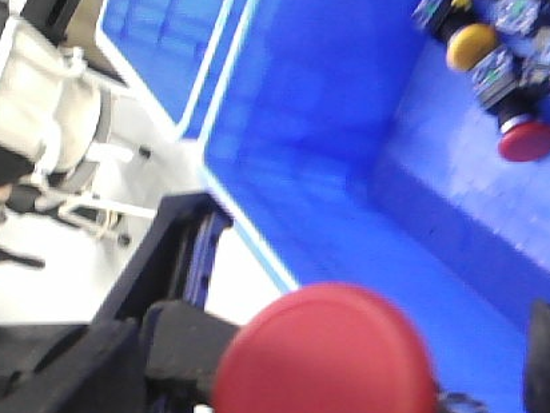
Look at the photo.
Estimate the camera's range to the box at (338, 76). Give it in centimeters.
51.6 cm
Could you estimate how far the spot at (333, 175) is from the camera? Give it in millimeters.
554 mm
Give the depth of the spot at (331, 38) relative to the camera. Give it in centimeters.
49.9 cm
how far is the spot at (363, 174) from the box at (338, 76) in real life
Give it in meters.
0.093 m
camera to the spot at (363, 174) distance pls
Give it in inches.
22.1 in
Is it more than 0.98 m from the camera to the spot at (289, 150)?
Nope
